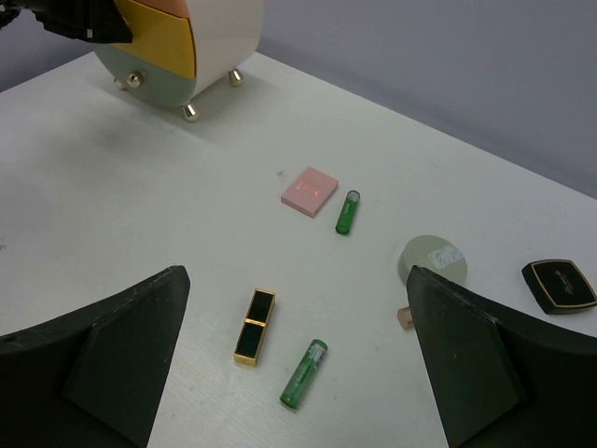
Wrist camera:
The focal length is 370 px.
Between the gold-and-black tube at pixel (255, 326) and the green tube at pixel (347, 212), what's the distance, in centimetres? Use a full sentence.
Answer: The segment joining the gold-and-black tube at pixel (255, 326) and the green tube at pixel (347, 212) has a length of 19.4 cm.
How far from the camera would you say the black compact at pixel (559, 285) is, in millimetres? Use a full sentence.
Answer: Relative to the camera, the black compact at pixel (559, 285) sits at a depth of 434 mm.
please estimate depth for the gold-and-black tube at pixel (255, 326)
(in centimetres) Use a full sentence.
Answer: The distance from the camera to the gold-and-black tube at pixel (255, 326) is 37.0 cm.
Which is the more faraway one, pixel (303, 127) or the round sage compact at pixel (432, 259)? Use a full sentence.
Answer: Between pixel (303, 127) and the round sage compact at pixel (432, 259), the more distant from the lens is pixel (303, 127).
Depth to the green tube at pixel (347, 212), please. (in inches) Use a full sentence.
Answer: Along the camera's viewing axis, the green tube at pixel (347, 212) is 18.9 in out.
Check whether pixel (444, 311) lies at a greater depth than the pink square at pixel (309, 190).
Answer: No
